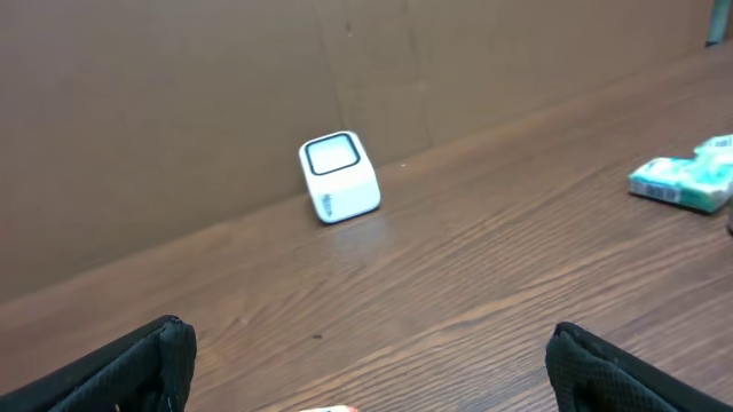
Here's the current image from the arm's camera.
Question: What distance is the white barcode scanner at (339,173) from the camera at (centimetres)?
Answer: 50.0

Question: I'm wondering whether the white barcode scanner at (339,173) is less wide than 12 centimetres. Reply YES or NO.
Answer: YES

